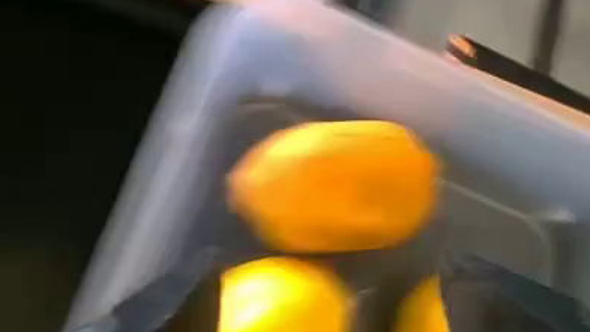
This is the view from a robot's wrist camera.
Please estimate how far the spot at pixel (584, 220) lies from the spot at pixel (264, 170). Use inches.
6

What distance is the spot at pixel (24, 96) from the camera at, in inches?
8

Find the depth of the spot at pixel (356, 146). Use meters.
0.17

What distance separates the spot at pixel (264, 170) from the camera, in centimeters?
16

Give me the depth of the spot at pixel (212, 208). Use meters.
0.20

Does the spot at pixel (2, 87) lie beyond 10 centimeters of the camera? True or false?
true

